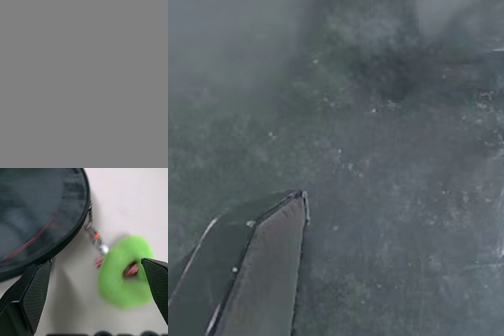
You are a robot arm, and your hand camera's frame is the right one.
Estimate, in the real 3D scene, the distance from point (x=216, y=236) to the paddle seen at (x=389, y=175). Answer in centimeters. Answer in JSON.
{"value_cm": 4.4}
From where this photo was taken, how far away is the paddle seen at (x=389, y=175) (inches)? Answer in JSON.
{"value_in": 4.5}
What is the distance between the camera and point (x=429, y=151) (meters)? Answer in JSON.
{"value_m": 0.118}
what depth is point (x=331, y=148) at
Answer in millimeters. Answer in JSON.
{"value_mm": 121}
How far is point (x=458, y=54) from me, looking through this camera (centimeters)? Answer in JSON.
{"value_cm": 13.2}
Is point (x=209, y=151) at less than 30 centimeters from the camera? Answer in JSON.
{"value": true}
